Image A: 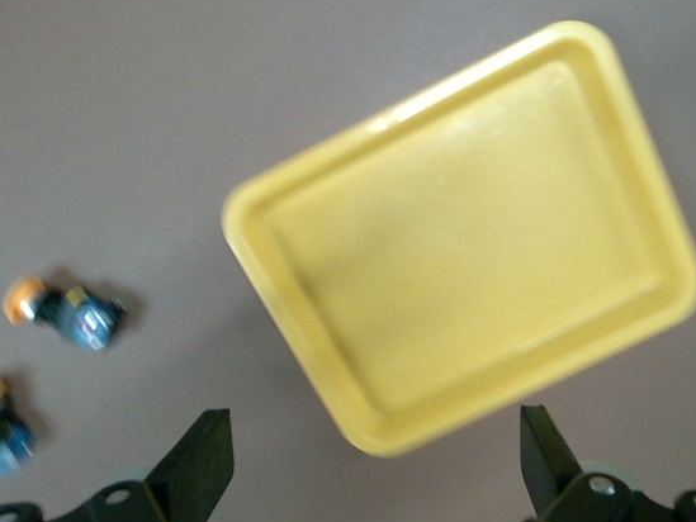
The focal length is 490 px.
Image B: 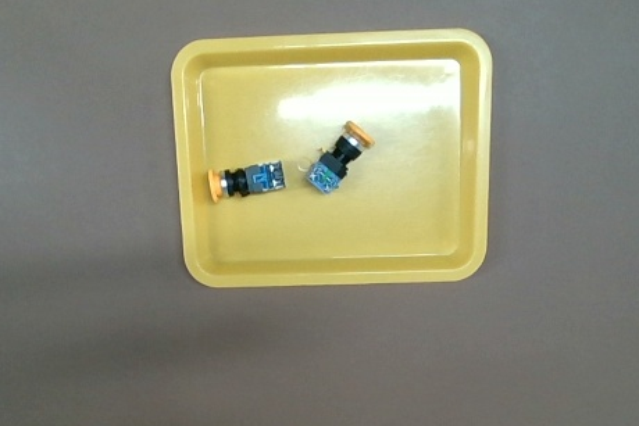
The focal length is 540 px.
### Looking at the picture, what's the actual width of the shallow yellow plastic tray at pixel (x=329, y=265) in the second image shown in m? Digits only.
0.335

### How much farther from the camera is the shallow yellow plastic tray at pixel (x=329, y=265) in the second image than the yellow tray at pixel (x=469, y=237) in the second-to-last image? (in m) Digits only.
0.189

